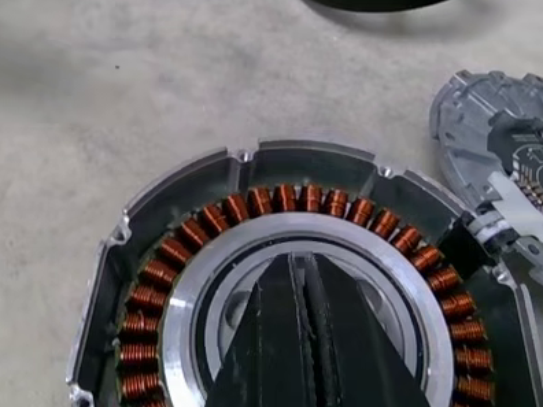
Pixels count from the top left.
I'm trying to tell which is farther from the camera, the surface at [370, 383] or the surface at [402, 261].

That would be the surface at [402, 261].

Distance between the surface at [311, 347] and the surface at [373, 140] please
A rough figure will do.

Around 10 cm.

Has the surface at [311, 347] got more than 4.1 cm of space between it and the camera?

Yep

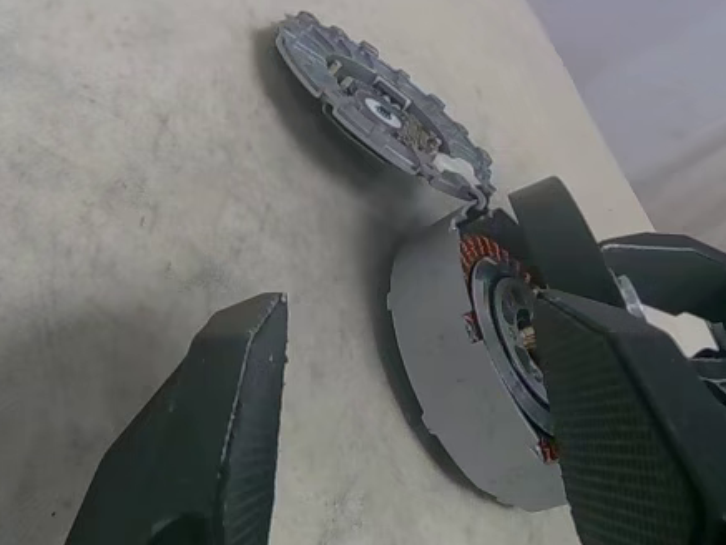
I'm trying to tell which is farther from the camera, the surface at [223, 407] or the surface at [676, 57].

That would be the surface at [676, 57].

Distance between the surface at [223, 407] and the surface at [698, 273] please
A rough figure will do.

Around 20 cm.

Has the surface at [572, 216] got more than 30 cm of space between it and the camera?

Nope

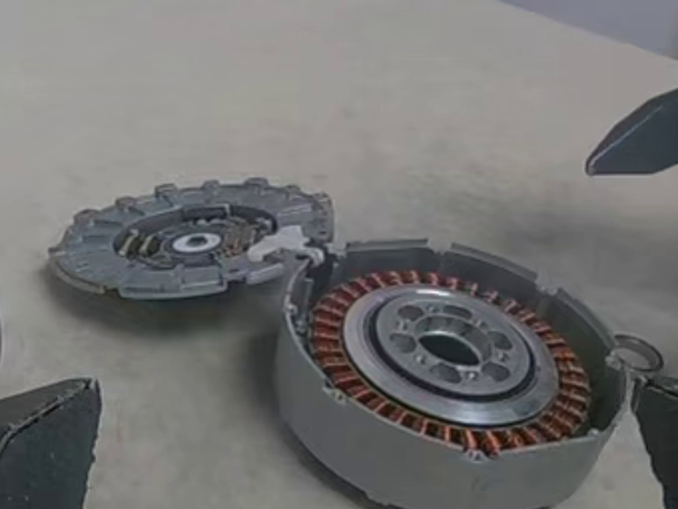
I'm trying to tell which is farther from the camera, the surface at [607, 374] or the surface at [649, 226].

That would be the surface at [649, 226].

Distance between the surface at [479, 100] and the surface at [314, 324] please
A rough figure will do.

Around 24 cm.

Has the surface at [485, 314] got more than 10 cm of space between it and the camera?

Yep

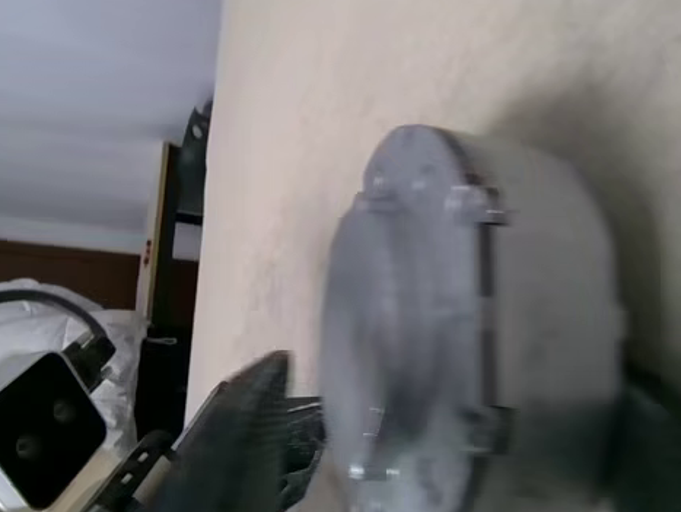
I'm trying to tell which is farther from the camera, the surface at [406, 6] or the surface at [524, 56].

That would be the surface at [406, 6].

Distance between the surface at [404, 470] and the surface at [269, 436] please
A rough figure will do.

Around 2 cm.

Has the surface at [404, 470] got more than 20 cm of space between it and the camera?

Nope

